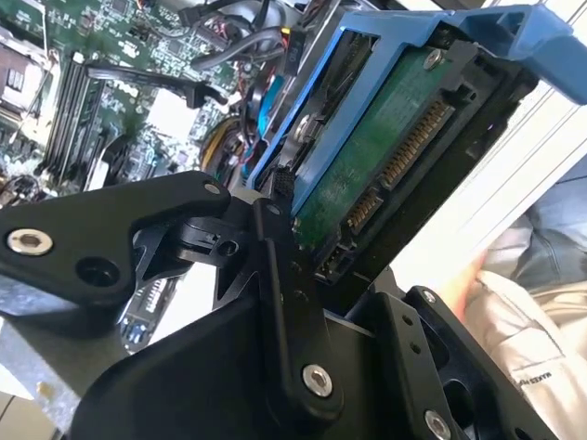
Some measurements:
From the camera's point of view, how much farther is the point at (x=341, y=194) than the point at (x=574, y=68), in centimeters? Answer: 3.7
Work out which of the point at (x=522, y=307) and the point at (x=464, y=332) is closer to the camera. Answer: point at (x=464, y=332)
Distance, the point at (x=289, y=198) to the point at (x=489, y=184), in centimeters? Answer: 41.8
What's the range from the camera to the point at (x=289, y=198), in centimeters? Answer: 13.1
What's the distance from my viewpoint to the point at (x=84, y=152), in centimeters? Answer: 40.8
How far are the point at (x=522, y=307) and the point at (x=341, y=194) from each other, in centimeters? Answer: 63.4
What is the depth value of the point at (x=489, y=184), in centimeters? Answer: 46.4
